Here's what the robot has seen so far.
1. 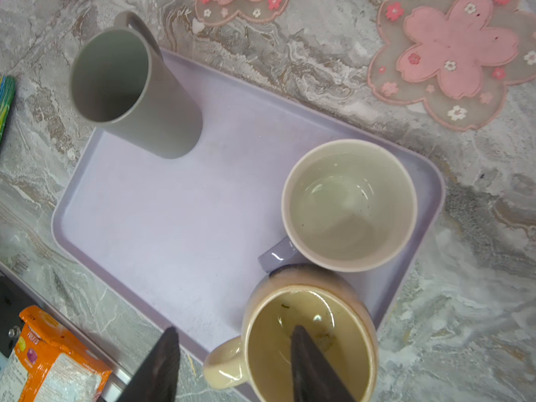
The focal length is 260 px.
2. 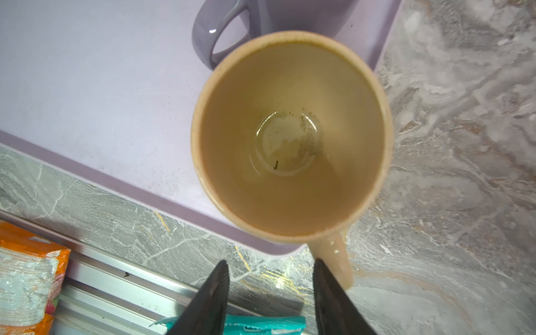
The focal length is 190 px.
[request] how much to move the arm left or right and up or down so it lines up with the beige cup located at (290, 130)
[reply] Right: 19mm, up: 39mm.
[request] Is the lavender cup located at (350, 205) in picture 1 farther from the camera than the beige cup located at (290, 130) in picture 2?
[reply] Yep.
